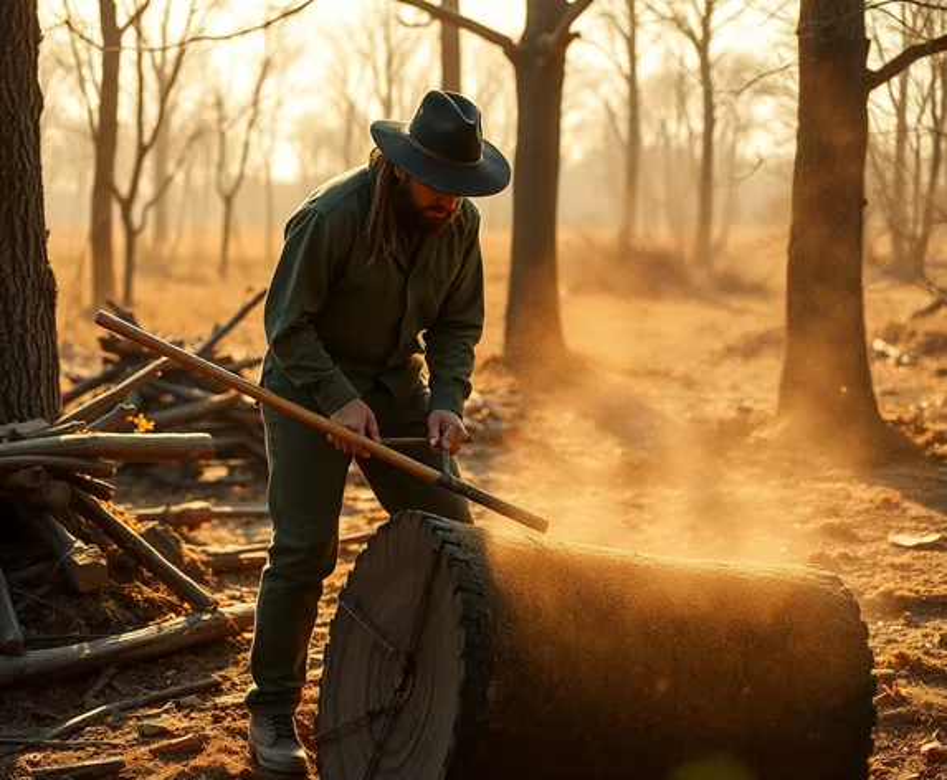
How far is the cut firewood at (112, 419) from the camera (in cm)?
649.2
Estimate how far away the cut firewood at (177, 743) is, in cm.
454.3
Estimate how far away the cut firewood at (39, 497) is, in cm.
563.3
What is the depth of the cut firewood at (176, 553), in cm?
635.5
